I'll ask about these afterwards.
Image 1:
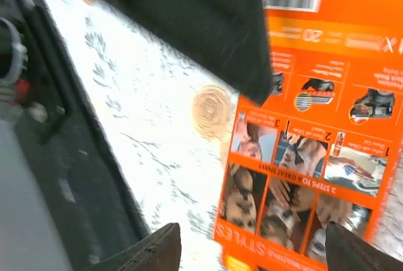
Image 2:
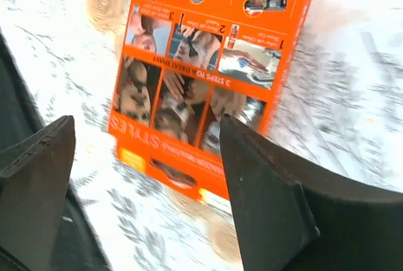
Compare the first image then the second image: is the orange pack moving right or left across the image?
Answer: left
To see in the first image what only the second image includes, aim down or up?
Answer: down
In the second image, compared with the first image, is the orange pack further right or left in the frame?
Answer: left
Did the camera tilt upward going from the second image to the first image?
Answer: yes
